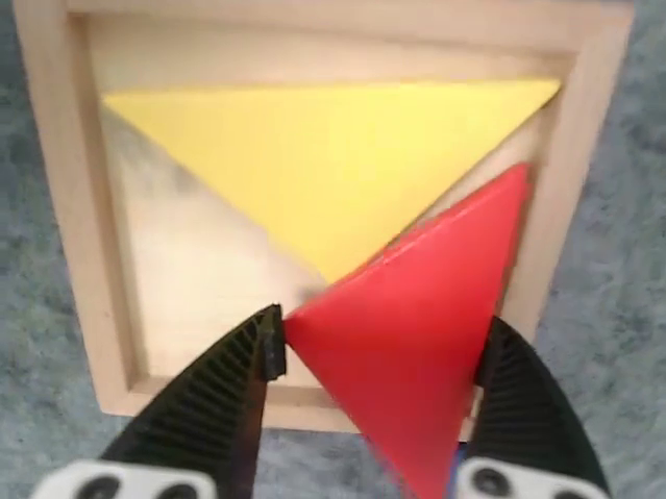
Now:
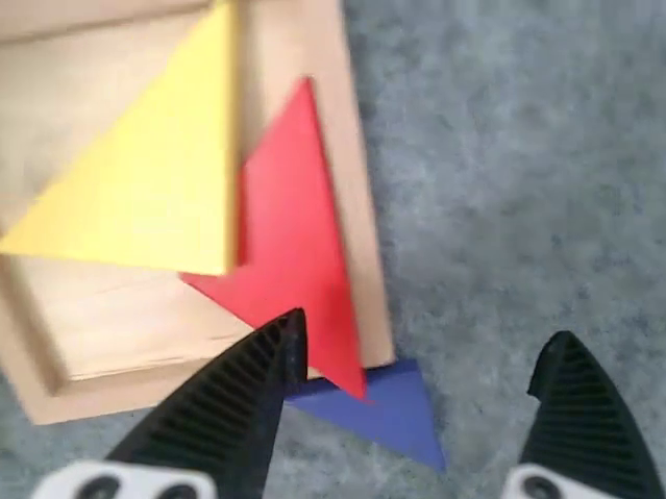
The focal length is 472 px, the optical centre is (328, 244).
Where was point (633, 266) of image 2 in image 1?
out of view
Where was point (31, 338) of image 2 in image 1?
[122, 324]
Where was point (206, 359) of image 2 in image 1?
[298, 393]
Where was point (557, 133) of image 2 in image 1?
out of view
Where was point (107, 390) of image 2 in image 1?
hidden
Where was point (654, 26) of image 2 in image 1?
out of view
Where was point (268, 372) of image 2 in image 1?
on the gripper
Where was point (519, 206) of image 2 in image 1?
out of view
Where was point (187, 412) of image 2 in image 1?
on the gripper
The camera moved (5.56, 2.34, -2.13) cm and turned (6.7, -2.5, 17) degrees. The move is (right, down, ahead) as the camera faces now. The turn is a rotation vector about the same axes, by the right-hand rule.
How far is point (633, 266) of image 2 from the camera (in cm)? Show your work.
Match in image 1: out of view, so can't triangulate
Depth ~ 16.8 cm
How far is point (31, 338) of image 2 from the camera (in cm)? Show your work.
Match in image 1: (122, 324)
Lens distortion: small
Without the rotation = (122, 324) rotated by (-6.7, 2.5, -17) degrees = (180, 435)
Shift in x = 180 - 31 = 149 px
Pixels from centre = 180 - 328 = -148 px
Depth = (focal length * move right - pixels from centre * move ahead) / shift = (472 * 5.56 - (-148) * (-2.13)) / 149 = (2624.32 - 315.24) / 149 = 2309.08 / 149 = 15.5 cm
